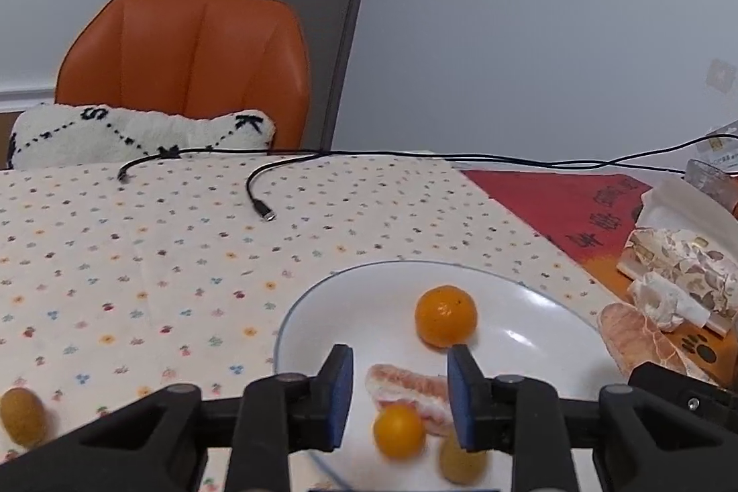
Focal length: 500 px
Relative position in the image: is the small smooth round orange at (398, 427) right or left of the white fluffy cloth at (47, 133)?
right
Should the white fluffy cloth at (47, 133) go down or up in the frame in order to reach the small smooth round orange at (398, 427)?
down
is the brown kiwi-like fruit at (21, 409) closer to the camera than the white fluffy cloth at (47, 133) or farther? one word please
closer
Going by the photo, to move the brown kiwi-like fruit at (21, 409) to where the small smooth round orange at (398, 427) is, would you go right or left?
right
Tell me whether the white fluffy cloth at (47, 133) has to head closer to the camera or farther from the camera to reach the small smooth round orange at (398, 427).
closer
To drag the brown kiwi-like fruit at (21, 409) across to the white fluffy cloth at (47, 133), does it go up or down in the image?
up
